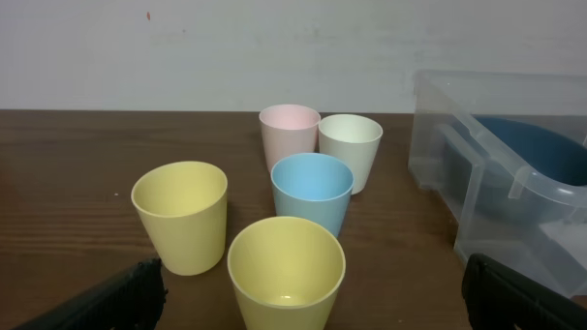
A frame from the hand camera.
- If the image is given a quarter turn counterclockwise, would the blue cup seen at (312,180) end up below or above the yellow cup seen at (179,195)?
- above
- When the container seen at (493,183) is dragged toward the photo's centre, which side of it trails, right or left?
- right
- Were the yellow cup seen at (179,195) moved across to the gripper's other side, would it appear right of the gripper in the image?
- yes
- Hit the container seen at (493,183) sideways toward the farthest side edge of the frame. Which way is that, left or right?
- left
